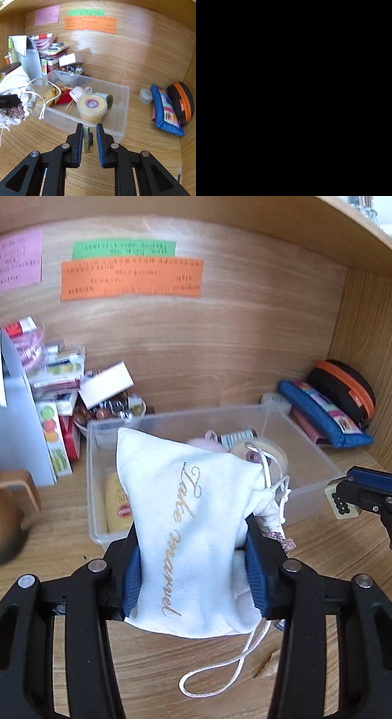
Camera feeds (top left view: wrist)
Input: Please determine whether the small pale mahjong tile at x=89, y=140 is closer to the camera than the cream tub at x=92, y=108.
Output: yep
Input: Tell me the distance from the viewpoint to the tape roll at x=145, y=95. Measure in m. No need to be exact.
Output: 0.36 meters
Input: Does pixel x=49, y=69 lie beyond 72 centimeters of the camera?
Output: nope
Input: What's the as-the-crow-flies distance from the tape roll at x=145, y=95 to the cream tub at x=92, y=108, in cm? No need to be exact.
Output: 25 centimeters
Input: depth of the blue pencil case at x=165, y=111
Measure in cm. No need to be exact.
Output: 25 centimeters
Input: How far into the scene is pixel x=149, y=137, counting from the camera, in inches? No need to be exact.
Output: 10 inches
